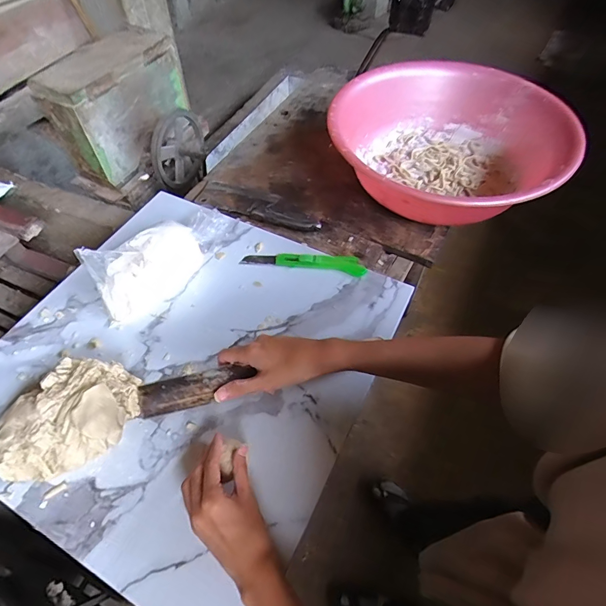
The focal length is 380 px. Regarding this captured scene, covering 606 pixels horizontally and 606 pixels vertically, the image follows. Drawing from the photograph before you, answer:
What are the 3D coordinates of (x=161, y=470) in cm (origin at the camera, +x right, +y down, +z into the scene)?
(-16.4, 19.5, 44.6)

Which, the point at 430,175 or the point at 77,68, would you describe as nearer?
the point at 430,175

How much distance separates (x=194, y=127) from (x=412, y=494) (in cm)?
122.6

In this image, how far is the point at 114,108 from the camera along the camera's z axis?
912mm

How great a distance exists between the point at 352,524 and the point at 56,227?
3.969ft

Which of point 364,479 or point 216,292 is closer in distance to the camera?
point 216,292

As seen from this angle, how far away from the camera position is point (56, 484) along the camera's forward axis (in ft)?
1.45

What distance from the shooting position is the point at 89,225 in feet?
3.35

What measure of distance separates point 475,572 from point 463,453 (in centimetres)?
96.4

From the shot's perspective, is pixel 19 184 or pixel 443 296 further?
pixel 443 296

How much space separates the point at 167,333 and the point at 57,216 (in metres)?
0.74

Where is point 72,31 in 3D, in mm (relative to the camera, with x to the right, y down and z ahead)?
(-926, -1093, 1550)

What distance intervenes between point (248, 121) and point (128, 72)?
1228 millimetres

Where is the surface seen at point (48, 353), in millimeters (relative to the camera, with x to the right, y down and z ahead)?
(-356, 70, 536)

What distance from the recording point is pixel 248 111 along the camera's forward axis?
2.05 metres

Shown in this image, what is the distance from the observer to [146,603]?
1.241ft

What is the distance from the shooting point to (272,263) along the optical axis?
616 millimetres

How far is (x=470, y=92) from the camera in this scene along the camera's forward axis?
777 millimetres

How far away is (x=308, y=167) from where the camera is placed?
2.533 feet

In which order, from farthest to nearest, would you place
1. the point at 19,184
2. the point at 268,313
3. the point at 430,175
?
the point at 19,184 → the point at 430,175 → the point at 268,313

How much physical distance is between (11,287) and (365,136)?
1.04m

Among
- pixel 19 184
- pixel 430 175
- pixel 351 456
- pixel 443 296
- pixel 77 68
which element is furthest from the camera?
pixel 443 296

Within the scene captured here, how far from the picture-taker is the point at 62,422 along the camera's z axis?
423mm
